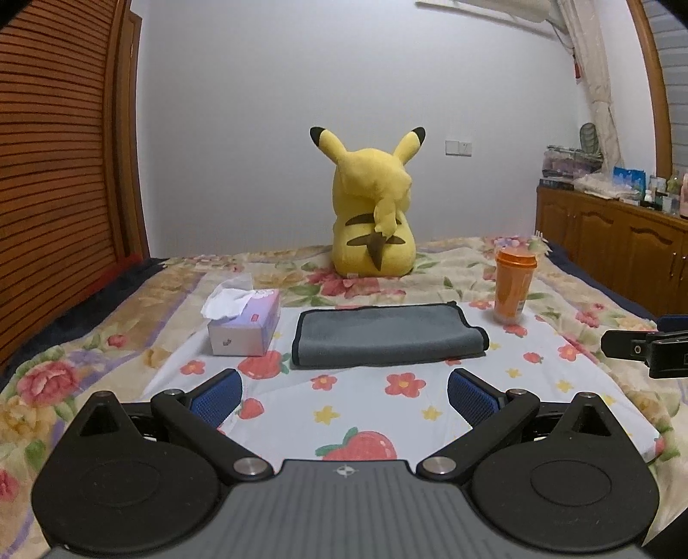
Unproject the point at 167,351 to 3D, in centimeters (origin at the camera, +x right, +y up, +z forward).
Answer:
(-33.0, -9.8, 51.4)

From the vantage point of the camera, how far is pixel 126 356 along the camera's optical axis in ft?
1.544

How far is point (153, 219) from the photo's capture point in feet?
5.667

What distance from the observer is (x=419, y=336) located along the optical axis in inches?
19.61

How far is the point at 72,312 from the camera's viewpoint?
0.533 metres

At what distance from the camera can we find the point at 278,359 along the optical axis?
0.473 metres

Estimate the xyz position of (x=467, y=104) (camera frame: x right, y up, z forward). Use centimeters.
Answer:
(71.8, 116.6, 157.1)

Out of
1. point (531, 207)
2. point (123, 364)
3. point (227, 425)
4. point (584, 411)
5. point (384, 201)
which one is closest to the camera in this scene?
point (584, 411)

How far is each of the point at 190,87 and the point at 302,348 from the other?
187.1 cm

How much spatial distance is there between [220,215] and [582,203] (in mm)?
2084

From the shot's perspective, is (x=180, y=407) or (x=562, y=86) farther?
(x=562, y=86)

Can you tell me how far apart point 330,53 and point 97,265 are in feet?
5.313

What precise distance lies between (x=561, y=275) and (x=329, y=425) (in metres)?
0.890

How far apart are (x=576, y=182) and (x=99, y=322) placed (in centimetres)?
212.8

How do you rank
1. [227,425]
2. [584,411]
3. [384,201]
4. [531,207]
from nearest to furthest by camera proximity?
1. [584,411]
2. [227,425]
3. [384,201]
4. [531,207]

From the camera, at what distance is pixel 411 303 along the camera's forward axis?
0.713 meters

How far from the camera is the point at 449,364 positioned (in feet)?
1.465

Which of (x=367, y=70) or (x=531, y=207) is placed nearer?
(x=367, y=70)

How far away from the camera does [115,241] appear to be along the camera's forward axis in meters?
0.786

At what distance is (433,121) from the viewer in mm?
1616

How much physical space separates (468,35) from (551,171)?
3.379 ft

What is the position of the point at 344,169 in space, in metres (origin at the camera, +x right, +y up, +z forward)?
(-0.008, 0.329, 0.773)
